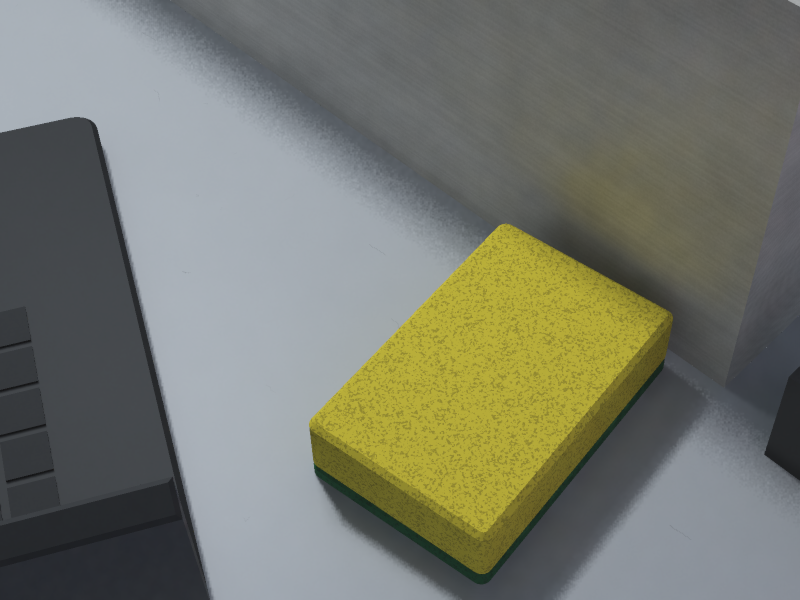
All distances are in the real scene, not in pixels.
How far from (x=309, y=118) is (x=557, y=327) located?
0.167 m

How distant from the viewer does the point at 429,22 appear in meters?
0.526

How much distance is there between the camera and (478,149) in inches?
21.71

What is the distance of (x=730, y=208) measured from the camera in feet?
1.527

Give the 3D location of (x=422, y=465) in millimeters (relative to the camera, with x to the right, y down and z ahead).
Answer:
(7, 53, 471)

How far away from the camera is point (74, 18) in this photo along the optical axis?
0.658 m

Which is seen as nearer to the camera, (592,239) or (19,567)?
(19,567)

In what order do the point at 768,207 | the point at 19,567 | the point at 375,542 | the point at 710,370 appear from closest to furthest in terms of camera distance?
the point at 19,567 < the point at 768,207 < the point at 375,542 < the point at 710,370

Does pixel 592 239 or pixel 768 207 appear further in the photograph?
pixel 592 239

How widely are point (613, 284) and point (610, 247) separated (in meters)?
0.017

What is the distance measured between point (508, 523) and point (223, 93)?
25.1 centimetres

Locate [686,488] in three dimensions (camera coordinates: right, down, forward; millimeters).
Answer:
(97, 64, 500)

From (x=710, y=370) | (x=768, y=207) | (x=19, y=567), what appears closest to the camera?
(x=19, y=567)

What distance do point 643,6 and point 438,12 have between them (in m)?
0.099

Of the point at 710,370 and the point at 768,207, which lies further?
the point at 710,370

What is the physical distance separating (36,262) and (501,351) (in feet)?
0.596

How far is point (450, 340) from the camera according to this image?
502mm

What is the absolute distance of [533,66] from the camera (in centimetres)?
49.7

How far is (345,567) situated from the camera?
1.586ft

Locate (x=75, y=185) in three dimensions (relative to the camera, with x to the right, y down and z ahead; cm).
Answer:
(-12.7, -4.5, 57.7)

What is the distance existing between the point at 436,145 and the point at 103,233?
0.132 m

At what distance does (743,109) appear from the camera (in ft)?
1.427

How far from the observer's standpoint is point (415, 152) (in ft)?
1.922
